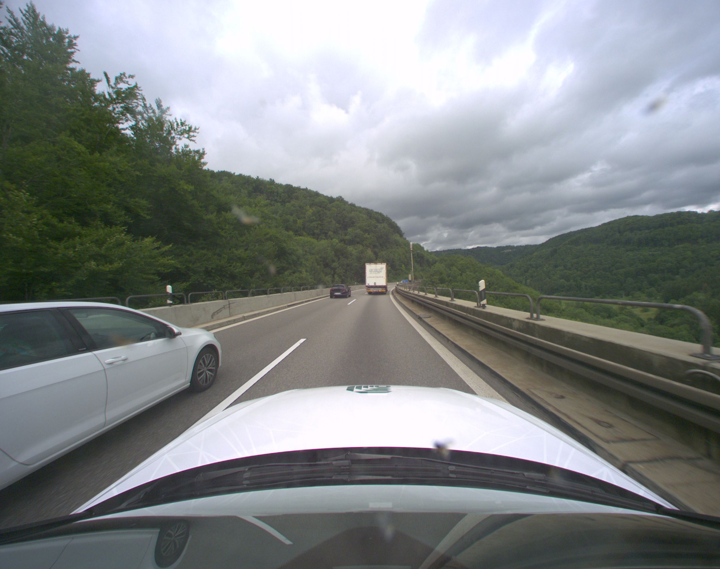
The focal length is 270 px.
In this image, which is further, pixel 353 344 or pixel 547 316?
pixel 353 344

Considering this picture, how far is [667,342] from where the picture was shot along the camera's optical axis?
258 cm

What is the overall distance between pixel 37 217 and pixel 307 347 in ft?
28.3

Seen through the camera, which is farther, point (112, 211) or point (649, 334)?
point (112, 211)

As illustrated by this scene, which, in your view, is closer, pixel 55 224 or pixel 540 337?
pixel 540 337

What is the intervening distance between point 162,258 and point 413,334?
10.0 metres

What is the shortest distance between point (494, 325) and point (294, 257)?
2869cm

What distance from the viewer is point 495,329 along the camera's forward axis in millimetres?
5341

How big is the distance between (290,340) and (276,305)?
34.3 ft

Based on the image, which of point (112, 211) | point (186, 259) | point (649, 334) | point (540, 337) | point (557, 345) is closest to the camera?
point (649, 334)

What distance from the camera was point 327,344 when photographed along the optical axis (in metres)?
6.79

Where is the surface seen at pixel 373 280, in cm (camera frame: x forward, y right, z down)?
(3242, 103, -31)

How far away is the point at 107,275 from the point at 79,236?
1.85 m

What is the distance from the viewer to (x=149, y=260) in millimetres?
10146

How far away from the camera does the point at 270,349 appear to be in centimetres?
631

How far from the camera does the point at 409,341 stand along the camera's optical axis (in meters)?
6.93

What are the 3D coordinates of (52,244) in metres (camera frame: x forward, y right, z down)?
(8.12, -9.40, -1.14)

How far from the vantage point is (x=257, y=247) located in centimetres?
2083

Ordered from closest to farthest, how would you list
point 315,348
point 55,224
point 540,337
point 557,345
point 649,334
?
point 649,334 < point 557,345 < point 540,337 < point 315,348 < point 55,224

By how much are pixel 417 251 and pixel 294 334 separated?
14.1 m

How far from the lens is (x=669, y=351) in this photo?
232 centimetres

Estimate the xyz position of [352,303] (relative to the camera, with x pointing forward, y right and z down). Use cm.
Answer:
(1950, -94, 150)

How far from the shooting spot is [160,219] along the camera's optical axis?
57.7ft
